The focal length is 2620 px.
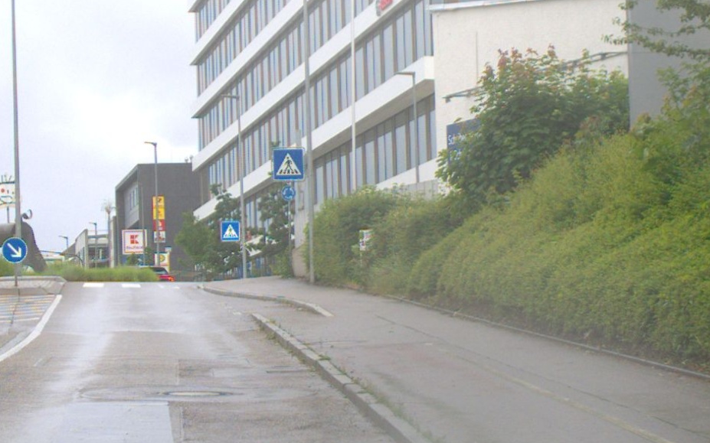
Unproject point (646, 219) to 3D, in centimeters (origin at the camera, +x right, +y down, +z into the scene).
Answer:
(320, -2, 2909)

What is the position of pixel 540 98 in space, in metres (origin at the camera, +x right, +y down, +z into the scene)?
(3.18, -2.10, 45.40)

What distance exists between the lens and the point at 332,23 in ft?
210

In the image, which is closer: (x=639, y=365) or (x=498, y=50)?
(x=639, y=365)

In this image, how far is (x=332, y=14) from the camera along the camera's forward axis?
6393 cm

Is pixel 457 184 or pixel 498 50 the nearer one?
pixel 457 184

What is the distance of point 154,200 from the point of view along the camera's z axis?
6354 centimetres

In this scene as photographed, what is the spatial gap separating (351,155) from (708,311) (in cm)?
4139

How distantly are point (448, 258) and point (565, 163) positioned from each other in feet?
29.0

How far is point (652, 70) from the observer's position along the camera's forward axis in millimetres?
45956

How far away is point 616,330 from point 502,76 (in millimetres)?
29155

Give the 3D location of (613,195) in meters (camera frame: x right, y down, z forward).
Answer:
(3.29, -0.33, 33.75)

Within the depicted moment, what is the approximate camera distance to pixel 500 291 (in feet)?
123

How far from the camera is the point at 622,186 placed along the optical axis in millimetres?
33652

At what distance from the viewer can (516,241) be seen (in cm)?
3636

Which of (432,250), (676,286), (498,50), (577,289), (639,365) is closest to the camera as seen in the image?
(639,365)

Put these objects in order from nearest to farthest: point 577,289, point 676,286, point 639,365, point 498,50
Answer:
point 639,365 < point 676,286 < point 577,289 < point 498,50

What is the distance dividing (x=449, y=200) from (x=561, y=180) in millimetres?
12048

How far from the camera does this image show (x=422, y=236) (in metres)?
52.0

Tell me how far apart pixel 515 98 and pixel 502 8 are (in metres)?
10.4

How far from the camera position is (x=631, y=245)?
90.8ft

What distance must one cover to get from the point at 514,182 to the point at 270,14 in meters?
19.7
